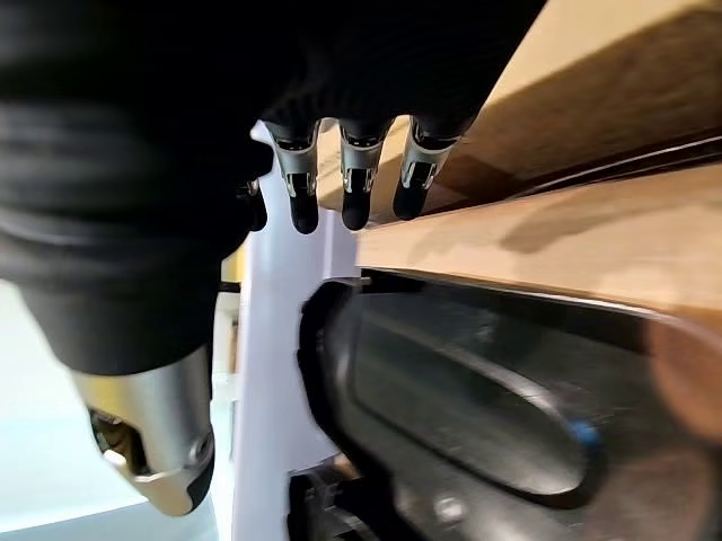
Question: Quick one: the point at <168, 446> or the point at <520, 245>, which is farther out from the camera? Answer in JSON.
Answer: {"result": "point at <520, 245>"}

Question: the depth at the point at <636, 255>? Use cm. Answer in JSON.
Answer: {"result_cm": 14.2}

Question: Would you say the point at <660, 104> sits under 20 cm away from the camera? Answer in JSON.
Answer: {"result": true}

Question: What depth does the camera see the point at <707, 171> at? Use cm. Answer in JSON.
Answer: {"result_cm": 12.7}

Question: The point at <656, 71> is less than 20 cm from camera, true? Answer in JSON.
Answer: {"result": true}

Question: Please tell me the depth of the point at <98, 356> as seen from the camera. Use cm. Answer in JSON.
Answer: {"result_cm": 6.1}

